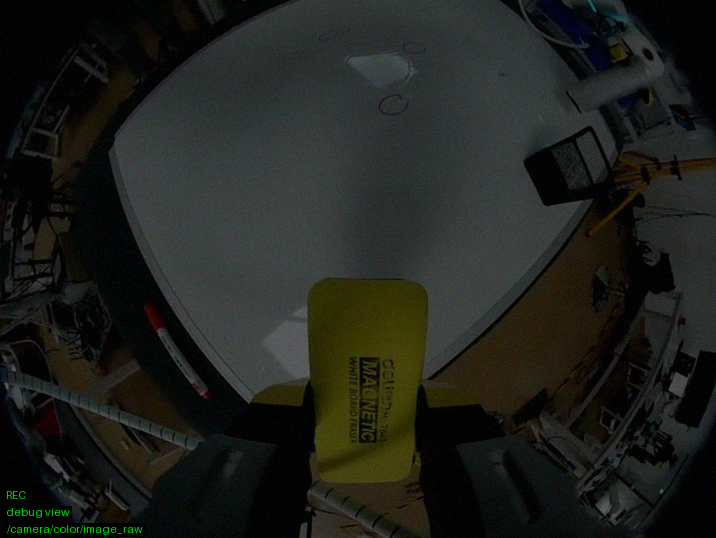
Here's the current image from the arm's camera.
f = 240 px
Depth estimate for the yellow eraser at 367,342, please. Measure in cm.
about 8.6 centimeters
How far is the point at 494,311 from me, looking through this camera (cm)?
about 25.6 centimeters
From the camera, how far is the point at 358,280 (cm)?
about 9.2 centimeters
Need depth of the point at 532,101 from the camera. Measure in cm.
about 23.9 centimeters
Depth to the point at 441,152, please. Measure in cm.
about 23.8 centimeters
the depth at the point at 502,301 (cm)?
about 25.6 centimeters
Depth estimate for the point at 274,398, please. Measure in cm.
about 7.9 centimeters
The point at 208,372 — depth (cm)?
about 24.2 centimeters
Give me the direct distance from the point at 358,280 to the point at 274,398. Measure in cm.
about 5.6 centimeters
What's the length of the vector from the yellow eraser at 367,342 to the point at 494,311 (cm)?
about 23.5 centimeters
